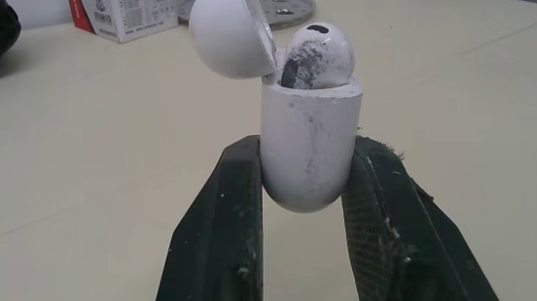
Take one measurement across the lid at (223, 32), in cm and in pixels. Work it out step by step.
Real span ≈ 1.5 cm
Endpoints: (194, 42), (265, 18)
Span in the image = √((265 - 194)² + (42 - 18)²) = 75 px
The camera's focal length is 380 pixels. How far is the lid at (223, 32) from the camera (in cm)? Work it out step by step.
Distance from the camera = focal length · real span / span in the image = 380 · 1.5 / 75 = 7.6 cm
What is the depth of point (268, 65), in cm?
7.5
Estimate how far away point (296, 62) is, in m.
0.07
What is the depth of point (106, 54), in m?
0.46
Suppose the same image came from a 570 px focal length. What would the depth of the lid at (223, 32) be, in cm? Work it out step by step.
Distance from the camera = focal length · real span / span in the image = 570 · 1.5 / 75 = 11.4 cm
